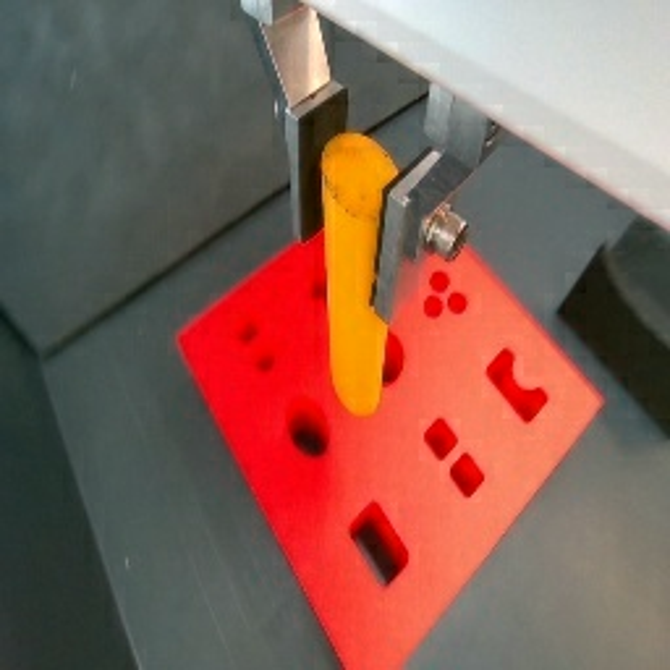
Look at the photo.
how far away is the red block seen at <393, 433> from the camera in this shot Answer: 0.29 metres
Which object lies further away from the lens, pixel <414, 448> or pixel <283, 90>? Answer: Pixel <414, 448>
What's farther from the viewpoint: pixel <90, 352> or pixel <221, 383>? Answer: Pixel <90, 352>
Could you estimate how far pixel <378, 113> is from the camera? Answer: 0.47 metres
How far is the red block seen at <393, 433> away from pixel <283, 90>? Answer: 0.20 metres
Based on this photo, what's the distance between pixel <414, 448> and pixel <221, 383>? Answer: 0.14 metres
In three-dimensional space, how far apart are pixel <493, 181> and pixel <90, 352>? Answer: 0.43 metres
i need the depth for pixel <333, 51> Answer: 0.43 metres
